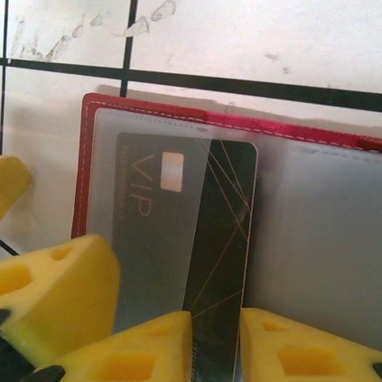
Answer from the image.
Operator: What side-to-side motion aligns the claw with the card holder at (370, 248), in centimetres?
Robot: 3.2 to the right
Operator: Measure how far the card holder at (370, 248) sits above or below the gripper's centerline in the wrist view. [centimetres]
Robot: 3.0 up
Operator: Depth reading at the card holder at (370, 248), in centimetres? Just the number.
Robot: 7.4
